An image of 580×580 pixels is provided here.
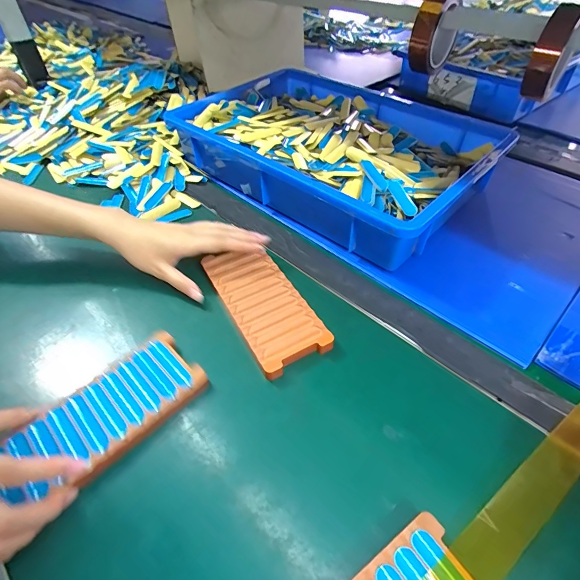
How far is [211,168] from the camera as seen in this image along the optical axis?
59.6cm

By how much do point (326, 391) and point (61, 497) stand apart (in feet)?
0.704

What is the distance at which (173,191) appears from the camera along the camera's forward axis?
0.555m

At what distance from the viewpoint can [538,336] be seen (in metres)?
0.365

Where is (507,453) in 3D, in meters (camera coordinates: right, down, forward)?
(0.166, 0.125, 0.281)

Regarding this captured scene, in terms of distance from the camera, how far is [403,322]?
37.6 cm

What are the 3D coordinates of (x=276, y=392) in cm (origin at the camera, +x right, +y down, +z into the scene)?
(-1.2, 9.3, 33.5)

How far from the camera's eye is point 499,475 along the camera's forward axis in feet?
0.892

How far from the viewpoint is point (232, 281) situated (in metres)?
0.410

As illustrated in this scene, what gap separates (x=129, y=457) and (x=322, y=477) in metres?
0.157

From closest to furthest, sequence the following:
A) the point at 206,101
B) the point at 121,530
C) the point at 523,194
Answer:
the point at 121,530
the point at 523,194
the point at 206,101

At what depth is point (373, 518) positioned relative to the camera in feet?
0.870

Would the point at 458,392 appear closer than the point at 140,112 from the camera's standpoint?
Yes

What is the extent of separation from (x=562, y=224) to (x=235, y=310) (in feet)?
1.465

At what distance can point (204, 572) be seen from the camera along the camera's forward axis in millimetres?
247

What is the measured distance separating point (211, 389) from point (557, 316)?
1.172 ft

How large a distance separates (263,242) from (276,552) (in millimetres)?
290

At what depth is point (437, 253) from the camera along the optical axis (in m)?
0.447

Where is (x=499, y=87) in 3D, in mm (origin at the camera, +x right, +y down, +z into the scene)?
(392, -380, 692)

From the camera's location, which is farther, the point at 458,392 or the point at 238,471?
the point at 458,392

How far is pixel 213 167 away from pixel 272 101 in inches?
6.55

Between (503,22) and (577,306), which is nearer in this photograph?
(577,306)

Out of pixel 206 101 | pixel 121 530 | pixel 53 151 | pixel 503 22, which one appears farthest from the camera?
pixel 503 22
